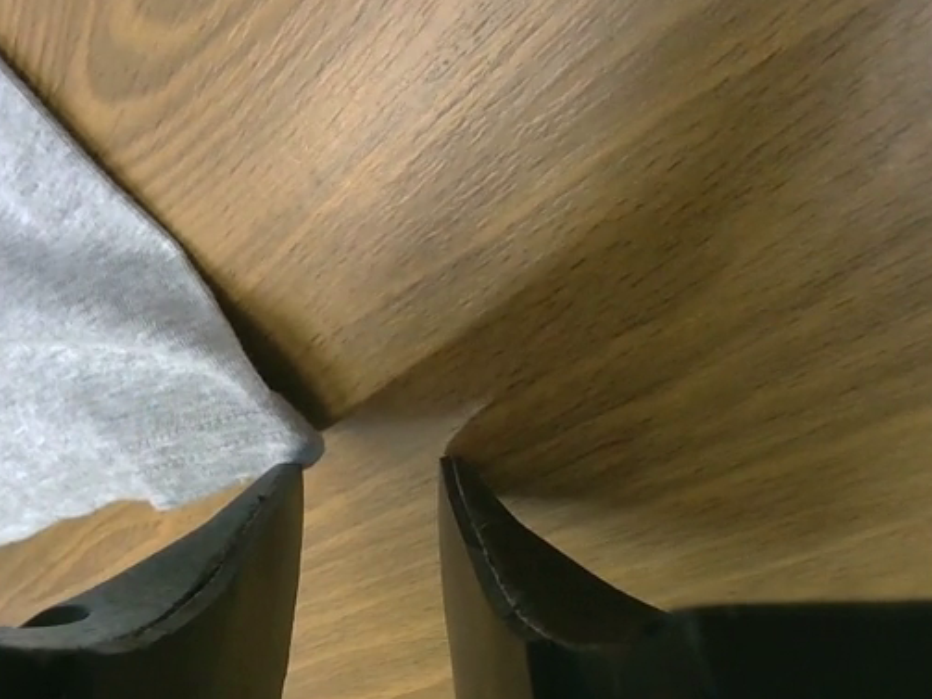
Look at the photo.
Quick one: lateral offset from the jaws to the grey cloth at (23, 360)? Round it. Don't use digits.
Left by nine centimetres.
How much farther forward along the approach axis is the grey cloth at (23, 360) than the fingertips? Round it. Don't use digits.
Four centimetres.
